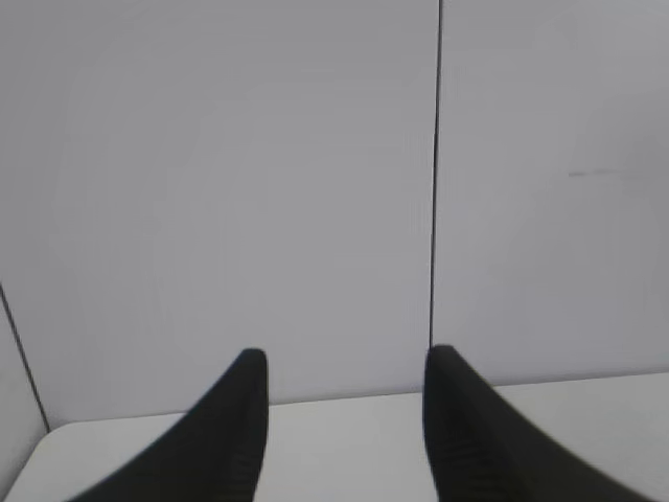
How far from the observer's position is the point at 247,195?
462 millimetres

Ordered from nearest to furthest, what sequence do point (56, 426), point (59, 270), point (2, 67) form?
point (2, 67)
point (59, 270)
point (56, 426)

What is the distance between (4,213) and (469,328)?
464 mm

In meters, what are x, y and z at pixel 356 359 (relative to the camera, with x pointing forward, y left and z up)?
(0.561, -0.024, -0.137)

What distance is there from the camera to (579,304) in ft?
1.852

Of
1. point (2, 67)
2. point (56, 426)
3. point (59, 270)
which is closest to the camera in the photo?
point (2, 67)

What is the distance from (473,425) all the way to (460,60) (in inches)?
15.50

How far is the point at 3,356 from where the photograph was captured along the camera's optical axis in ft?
1.568

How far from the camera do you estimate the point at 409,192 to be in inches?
18.65

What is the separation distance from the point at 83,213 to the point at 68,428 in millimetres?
237

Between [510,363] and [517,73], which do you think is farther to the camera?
[510,363]

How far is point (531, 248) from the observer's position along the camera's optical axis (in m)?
0.529

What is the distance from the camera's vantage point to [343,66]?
42.3 centimetres

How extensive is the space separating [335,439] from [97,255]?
28.2 cm

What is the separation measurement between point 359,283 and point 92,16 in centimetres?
32.1

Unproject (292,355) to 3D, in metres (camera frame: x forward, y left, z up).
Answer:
(0.550, 0.045, -0.130)

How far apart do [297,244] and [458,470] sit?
15.81 inches

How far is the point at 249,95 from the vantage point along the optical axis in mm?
427

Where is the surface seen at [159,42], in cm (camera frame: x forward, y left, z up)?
(40.5, 13.7, 15.0)

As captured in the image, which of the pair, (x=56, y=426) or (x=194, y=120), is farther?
(x=56, y=426)

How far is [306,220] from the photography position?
0.477 meters

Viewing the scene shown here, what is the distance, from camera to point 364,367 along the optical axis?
566 millimetres

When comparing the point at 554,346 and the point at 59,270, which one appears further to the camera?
the point at 554,346
